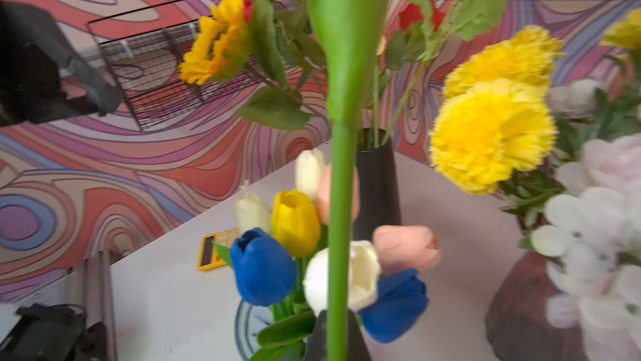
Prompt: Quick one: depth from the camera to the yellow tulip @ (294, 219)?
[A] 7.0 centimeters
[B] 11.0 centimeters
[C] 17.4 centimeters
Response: C

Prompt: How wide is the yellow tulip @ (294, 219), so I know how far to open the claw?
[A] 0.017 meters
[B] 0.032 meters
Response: B

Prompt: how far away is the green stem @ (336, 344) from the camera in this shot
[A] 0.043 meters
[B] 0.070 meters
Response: B

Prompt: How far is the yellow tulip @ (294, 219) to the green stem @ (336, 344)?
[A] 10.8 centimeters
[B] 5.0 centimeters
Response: A

